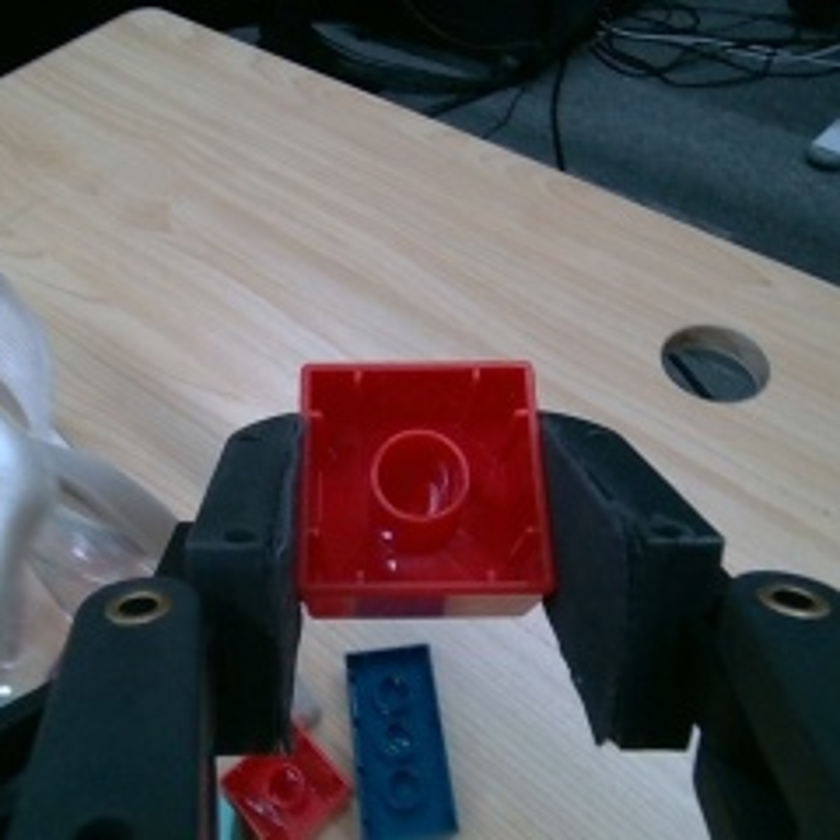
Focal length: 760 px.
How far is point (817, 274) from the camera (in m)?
1.268
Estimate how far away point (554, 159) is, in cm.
151.3
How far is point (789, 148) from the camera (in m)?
1.473
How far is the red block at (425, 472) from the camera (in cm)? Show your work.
Physical span ≈ 3.3 cm
Endpoints: (425, 365), (425, 614)
Apparent span = 614 − 365 = 249 px
Distance = focal length × physical span ÷ apparent span = 760 × 3.3 ÷ 249 = 10.1 cm
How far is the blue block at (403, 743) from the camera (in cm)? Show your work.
Physical span ≈ 3.0 cm
Endpoints: (356, 749), (443, 738)
Apparent span = √((443 − 356)² + (749 − 738)²) = 88 px
Distance = focal length × physical span ÷ apparent span = 760 × 3.0 ÷ 88 = 25.9 cm
